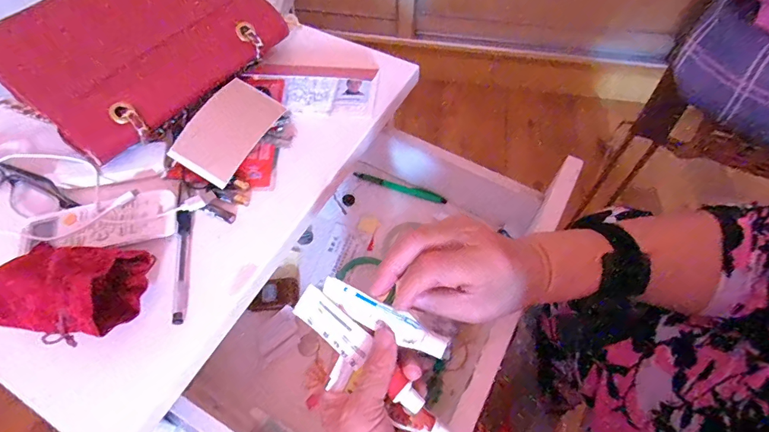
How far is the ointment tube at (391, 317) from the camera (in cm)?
29.9
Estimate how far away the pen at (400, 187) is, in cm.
60.0
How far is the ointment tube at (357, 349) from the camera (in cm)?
29.8
